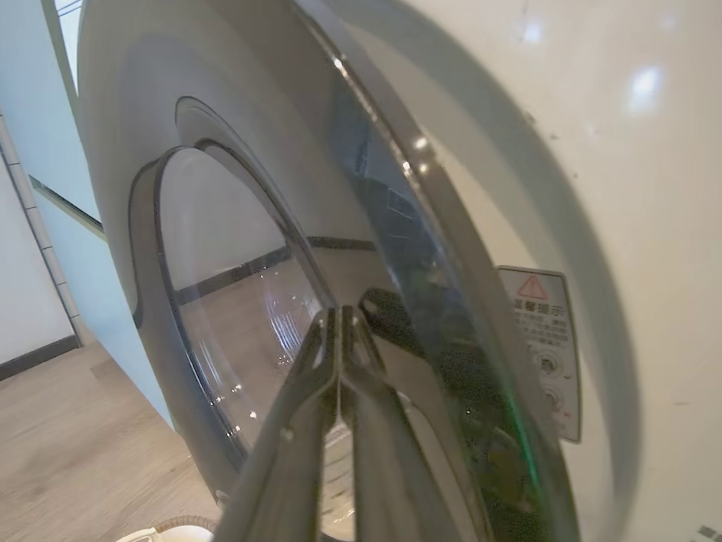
**Question:** Of the two, the spot at [41, 345] and the warning sticker @ [542, 340], which is closest to the camera?
**Answer:** the warning sticker @ [542, 340]

**Question:** Camera-to-spot at [90, 437] range? Measure in cm.
**Answer:** 76.2 cm

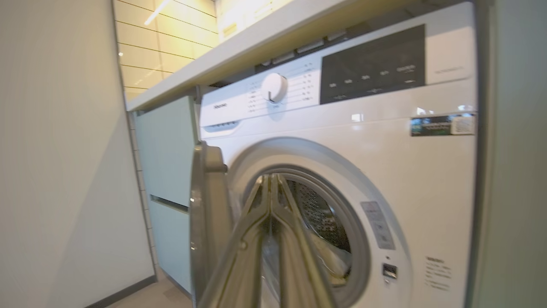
**Question:** Of the two, the spot at [131, 250] and the spot at [93, 11], which is closest to the camera?
**Answer:** the spot at [93, 11]

**Question:** Camera-to-spot at [439, 54] range? Measure in cm.
**Answer:** 24.3 cm

